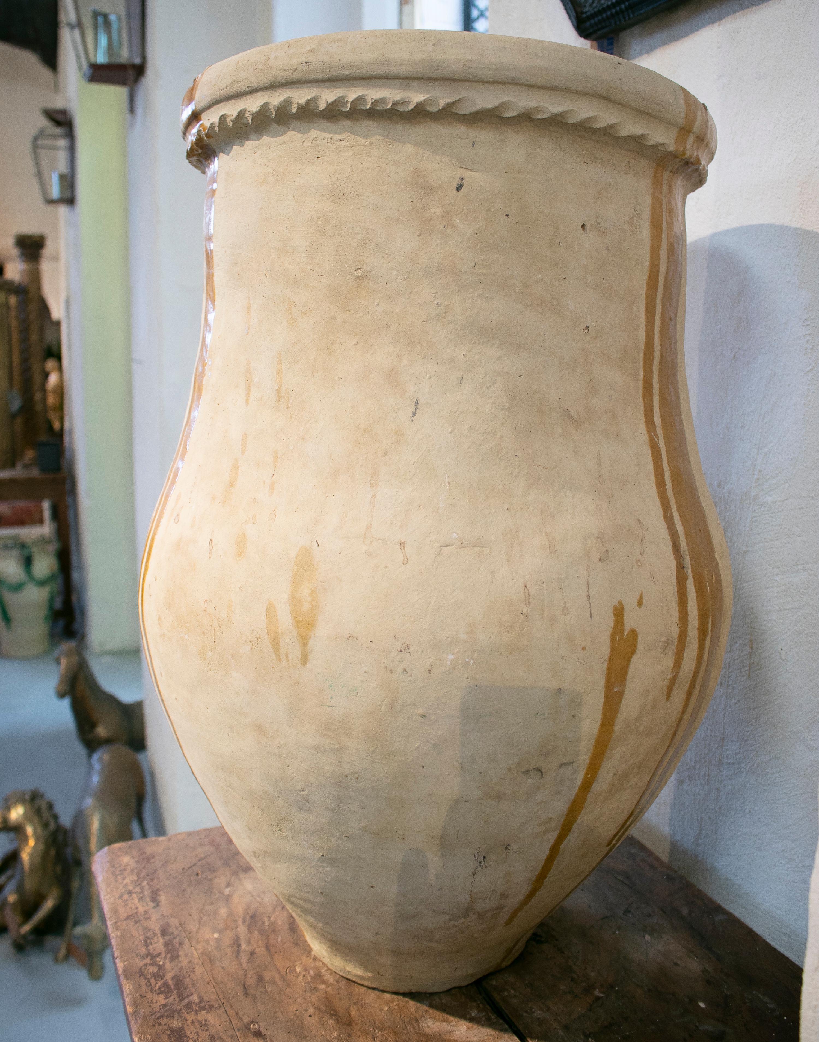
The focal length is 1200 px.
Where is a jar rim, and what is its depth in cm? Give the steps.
Position in the image: (443, 87)
Opposite edges: (197, 79), (705, 109)
Size in the image = √((705 - 197)² + (109 - 79)²) = 509 px
Actual size ≈ 47.2 cm
Distance from the camera = focal length · actual size / size in the image = 1200 · 47.2 / 509 = 111.3 cm
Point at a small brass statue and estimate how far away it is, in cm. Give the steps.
Position in the image: (97, 834)
Opposite edges: (89, 975), (118, 746)
Size in the image = √((118 - 89)² + (975 - 746)²) = 231 px
Actual size ≈ 50.0 cm
Distance from the camera = focal length · actual size / size in the image = 1200 · 50.0 / 231 = 259.7 cm
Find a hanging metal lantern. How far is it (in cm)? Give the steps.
Position in the image: (55, 156)
Opposite edges: (54, 109), (56, 201)
Size in the image = √((56 - 54)² + (201 - 109)²) = 92 px
Actual size ≈ 34.8 cm
Distance from the camera = focal length · actual size / size in the image = 1200 · 34.8 / 92 = 453.9 cm
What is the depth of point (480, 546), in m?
1.11
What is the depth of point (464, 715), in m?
1.11
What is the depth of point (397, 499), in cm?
111.8
